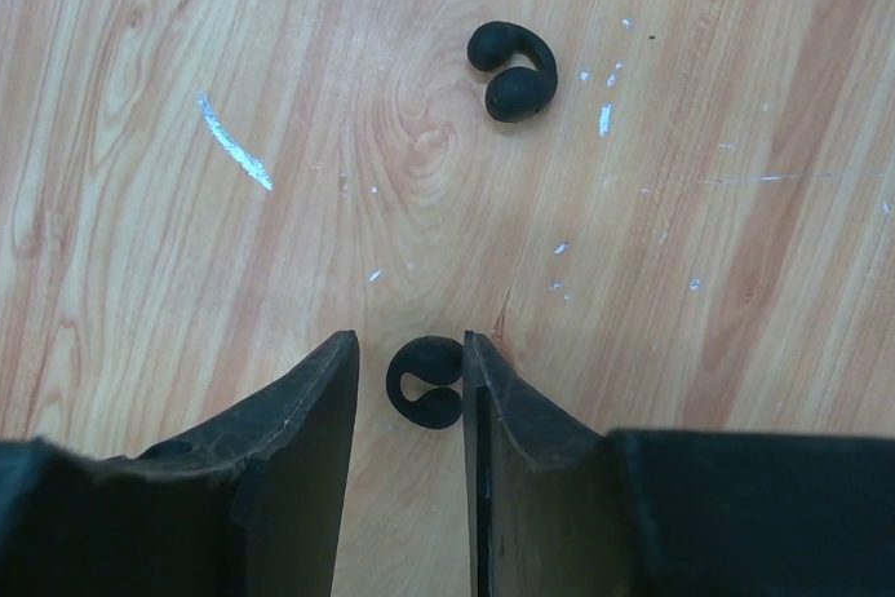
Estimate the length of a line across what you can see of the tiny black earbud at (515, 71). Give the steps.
Physical size ≈ 2.6 cm
Edge pixels: (498, 21), (531, 115)
Size in the image = sqrt((531 - 498)^2 + (115 - 21)^2) = 100 px
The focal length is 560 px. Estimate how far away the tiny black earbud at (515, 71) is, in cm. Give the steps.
Depth = focal length * physical size / size in the image = 560 * 2.6 / 100 = 14.6 cm
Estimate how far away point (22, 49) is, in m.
0.161
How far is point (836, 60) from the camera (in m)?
0.152
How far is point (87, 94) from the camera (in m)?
0.161
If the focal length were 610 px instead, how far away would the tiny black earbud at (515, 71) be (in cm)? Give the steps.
Depth = focal length * physical size / size in the image = 610 * 2.6 / 100 = 15.9 cm
